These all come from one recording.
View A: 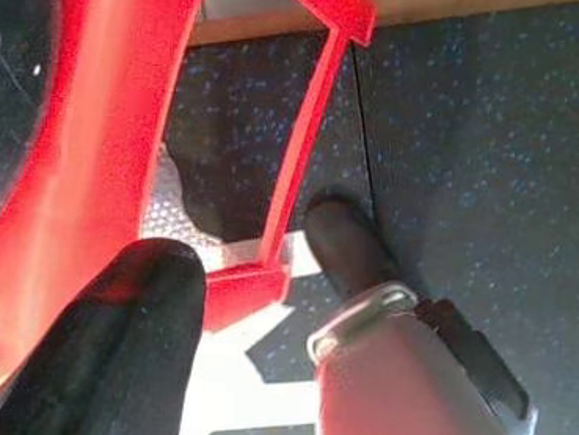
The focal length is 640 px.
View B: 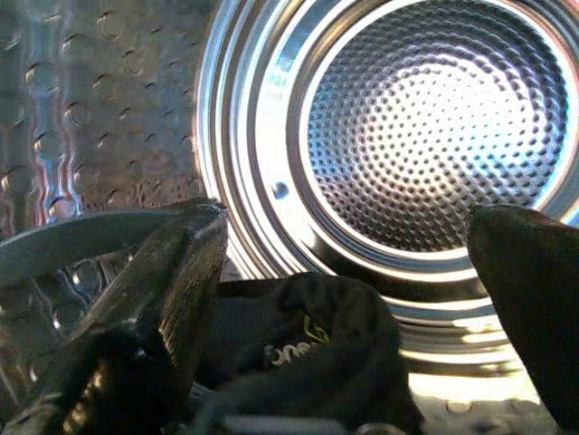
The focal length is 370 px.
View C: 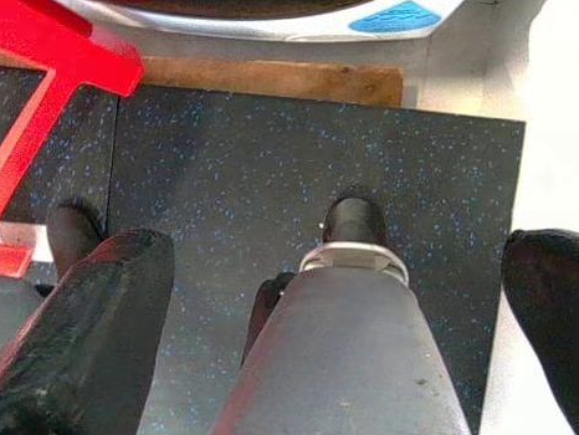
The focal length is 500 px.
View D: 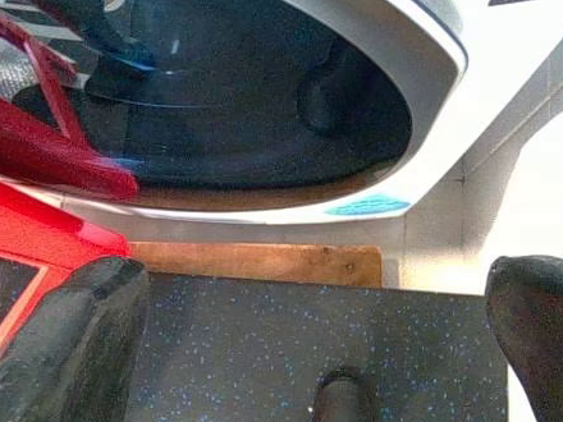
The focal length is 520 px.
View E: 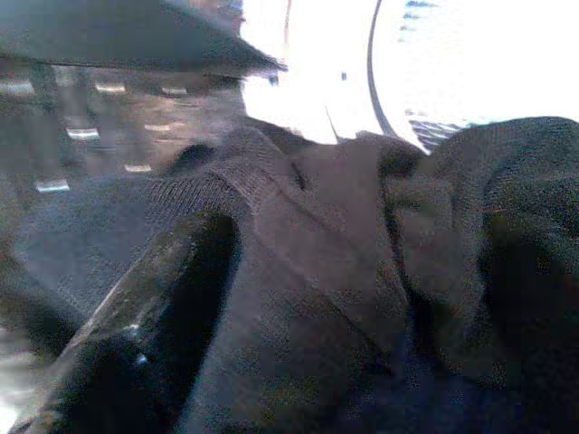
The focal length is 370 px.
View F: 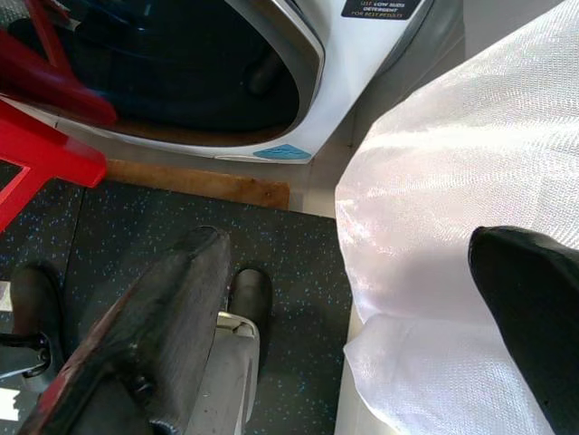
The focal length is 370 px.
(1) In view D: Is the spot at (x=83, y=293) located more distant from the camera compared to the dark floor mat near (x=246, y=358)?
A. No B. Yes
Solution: A
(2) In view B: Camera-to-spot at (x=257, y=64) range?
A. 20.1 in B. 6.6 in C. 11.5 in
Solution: A
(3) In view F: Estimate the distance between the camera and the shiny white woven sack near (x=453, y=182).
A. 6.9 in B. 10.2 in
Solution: A
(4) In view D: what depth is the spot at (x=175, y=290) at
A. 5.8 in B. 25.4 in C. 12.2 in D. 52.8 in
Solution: B
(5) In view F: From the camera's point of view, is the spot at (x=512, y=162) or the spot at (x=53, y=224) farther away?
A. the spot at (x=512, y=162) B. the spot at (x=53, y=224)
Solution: B
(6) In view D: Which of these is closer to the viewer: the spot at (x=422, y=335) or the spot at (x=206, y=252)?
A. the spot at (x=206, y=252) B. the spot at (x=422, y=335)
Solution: B
